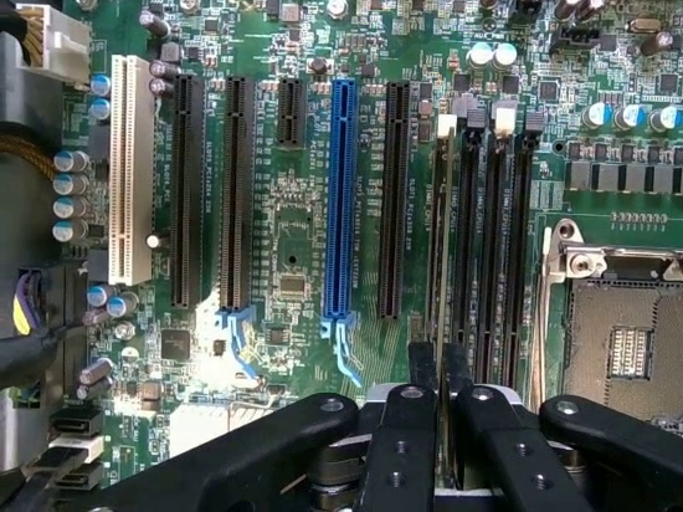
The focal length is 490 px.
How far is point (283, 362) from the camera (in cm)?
19.6
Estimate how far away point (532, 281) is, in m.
0.19
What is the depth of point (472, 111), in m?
0.17
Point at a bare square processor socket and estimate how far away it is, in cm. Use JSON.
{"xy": [633, 324], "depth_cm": 18.9}
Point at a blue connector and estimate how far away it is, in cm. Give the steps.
Pixel: (340, 203)
Edge pixels: (337, 80), (341, 373)
Span in the image = √((341 − 337)² + (373 − 80)²) = 293 px
Physical span ≈ 10.8 cm
Distance from the camera = focal length × physical span / span in the image = 490 × 10.8 / 293 = 18.1 cm
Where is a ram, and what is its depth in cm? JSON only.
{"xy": [438, 264], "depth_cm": 18.9}
